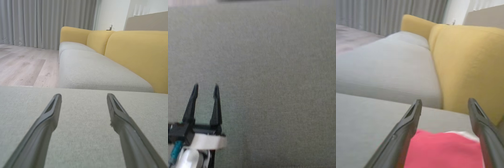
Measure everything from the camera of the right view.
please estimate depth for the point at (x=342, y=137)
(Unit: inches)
9.0 in
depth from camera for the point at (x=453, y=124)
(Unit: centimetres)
32.4 cm
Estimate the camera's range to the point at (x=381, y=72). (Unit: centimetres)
56.4 cm
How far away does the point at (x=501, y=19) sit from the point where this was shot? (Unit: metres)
0.710 m
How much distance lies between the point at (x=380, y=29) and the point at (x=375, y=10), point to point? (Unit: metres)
0.441 m
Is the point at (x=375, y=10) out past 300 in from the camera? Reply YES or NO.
NO
